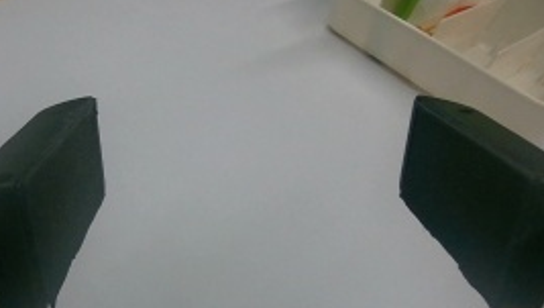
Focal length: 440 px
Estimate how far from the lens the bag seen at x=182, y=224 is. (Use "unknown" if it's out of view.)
unknown

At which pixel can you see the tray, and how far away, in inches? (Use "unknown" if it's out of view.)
x=447, y=54, 14.2 inches

